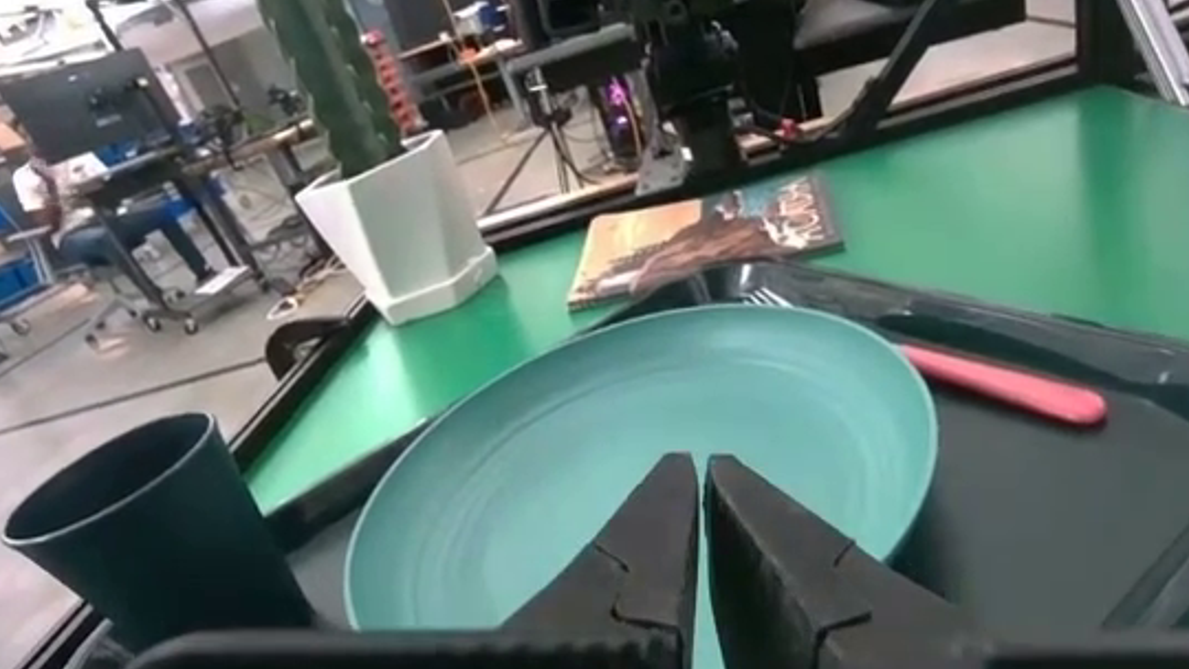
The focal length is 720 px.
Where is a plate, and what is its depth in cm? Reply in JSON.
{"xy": [562, 463], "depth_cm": 38.0}
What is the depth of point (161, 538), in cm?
27.9
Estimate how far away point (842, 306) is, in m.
0.43
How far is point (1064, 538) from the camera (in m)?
0.25
